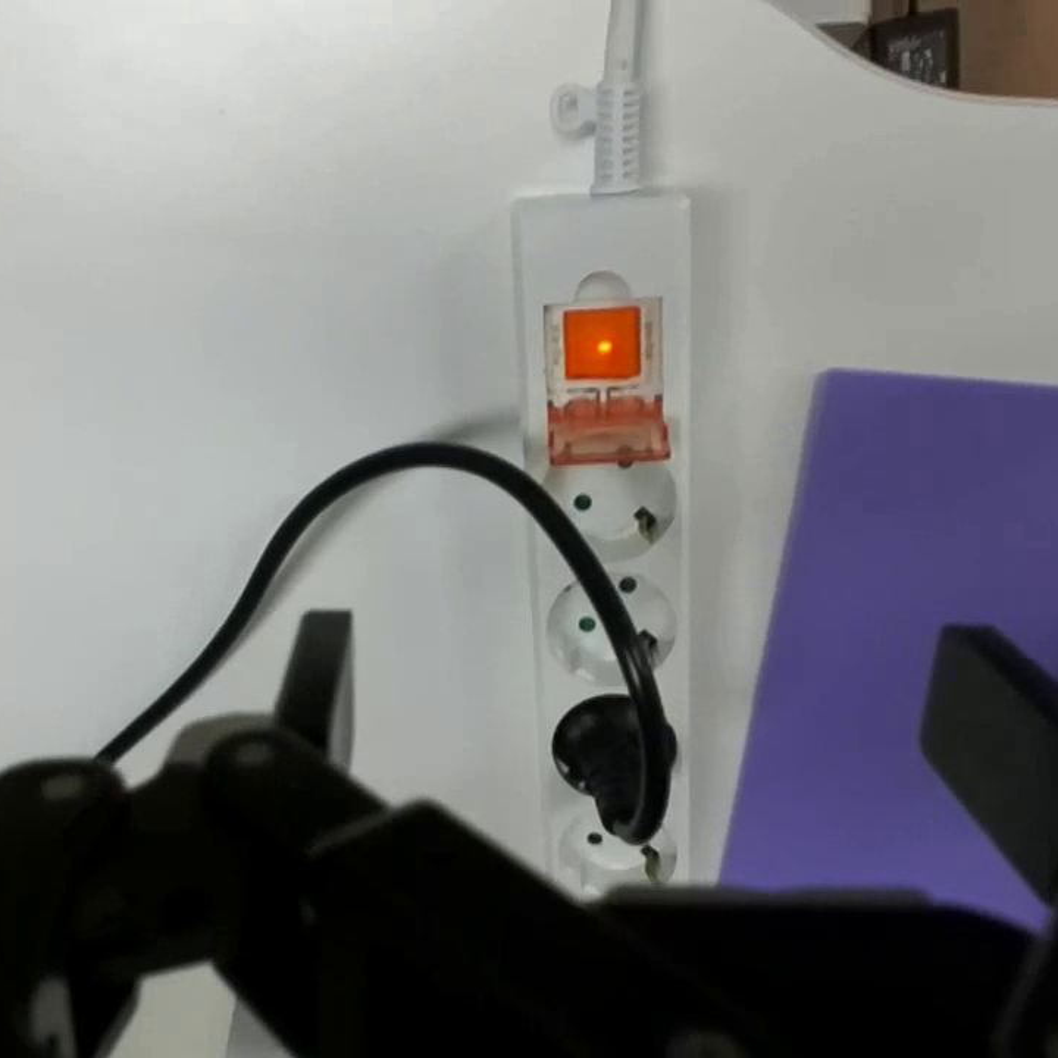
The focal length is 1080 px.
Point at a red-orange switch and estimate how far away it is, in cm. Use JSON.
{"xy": [598, 328], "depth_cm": 30.3}
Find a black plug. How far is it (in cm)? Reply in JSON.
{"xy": [598, 732], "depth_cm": 33.2}
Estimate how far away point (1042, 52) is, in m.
0.956
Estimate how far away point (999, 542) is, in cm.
35.6
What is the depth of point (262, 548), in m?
0.376
